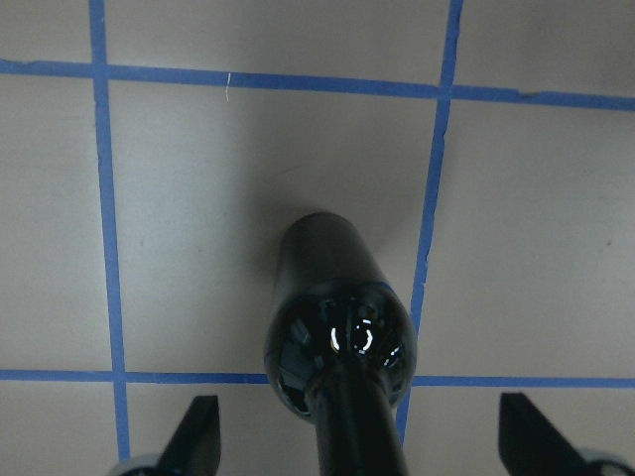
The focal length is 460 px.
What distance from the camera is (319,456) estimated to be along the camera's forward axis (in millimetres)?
149

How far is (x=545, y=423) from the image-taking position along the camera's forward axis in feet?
0.406

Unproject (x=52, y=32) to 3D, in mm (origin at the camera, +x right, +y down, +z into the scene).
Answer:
(-179, -136, 303)

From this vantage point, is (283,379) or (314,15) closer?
(283,379)

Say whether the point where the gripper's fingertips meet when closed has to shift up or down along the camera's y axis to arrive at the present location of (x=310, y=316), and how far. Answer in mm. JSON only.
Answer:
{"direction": "up", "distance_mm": 24}

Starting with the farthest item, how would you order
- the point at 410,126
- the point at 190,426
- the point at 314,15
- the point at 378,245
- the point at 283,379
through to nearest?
the point at 378,245
the point at 410,126
the point at 314,15
the point at 283,379
the point at 190,426

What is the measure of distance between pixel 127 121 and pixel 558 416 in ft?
1.432

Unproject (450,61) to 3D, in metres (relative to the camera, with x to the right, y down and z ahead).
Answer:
(0.091, -0.124, 0.323)

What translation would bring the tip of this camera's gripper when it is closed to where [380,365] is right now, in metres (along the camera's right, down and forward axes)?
(0.012, -0.006, 0.026)

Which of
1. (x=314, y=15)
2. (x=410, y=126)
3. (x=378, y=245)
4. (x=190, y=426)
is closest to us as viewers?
(x=190, y=426)

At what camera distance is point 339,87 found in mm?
324

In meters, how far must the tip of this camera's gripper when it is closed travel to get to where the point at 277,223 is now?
0.206

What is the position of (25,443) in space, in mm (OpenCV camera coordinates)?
(-254, 177, 391)

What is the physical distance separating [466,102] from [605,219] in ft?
0.492

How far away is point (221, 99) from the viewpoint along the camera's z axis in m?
0.321

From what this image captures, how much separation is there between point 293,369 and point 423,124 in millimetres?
216

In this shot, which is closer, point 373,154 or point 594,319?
point 373,154

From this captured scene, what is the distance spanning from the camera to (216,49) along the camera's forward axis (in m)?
0.312

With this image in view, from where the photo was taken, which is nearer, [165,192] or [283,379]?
[283,379]

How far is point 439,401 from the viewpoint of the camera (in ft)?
1.320

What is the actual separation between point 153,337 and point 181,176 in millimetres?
135

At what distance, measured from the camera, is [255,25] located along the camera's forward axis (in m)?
0.309

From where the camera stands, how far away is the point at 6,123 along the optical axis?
31.8 cm

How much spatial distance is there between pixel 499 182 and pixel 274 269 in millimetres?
185

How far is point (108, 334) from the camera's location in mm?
367

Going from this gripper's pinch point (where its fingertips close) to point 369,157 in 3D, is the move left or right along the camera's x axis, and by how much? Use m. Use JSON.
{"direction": "right", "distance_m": 0.023}

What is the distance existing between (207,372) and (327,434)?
25.5 centimetres
